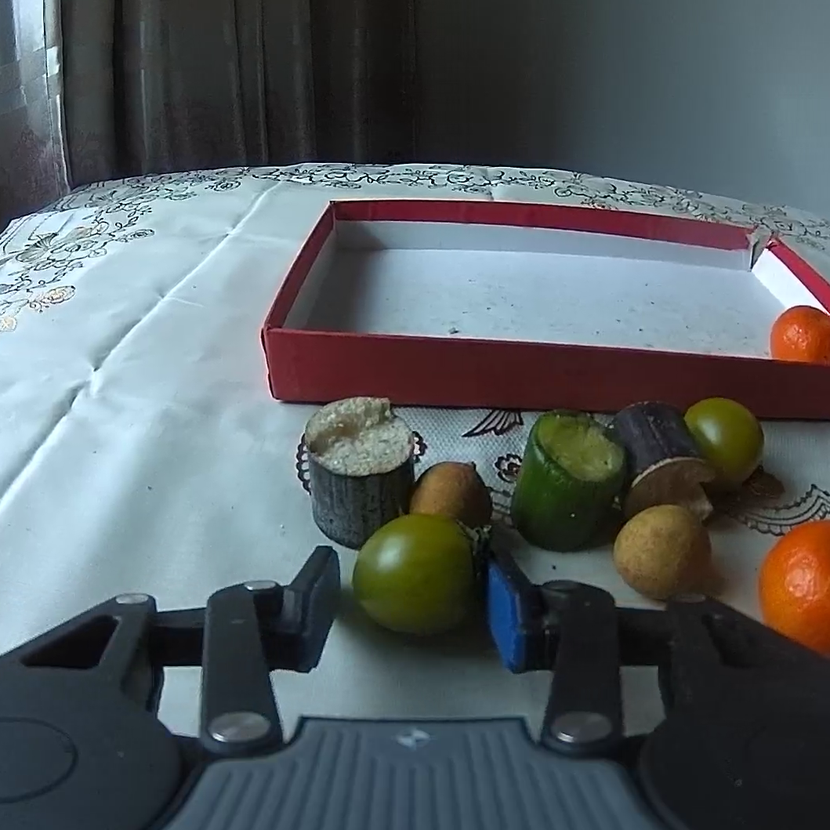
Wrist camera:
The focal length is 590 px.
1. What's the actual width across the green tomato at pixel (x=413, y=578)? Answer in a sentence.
The green tomato at pixel (x=413, y=578) has a width of 0.032 metres.
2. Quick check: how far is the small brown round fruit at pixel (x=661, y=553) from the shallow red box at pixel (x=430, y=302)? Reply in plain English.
Straight-line distance, the small brown round fruit at pixel (x=661, y=553) to the shallow red box at pixel (x=430, y=302): 0.197 metres.
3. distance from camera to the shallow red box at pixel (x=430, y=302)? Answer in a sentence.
In this image, the depth of the shallow red box at pixel (x=430, y=302) is roughly 0.311 metres.
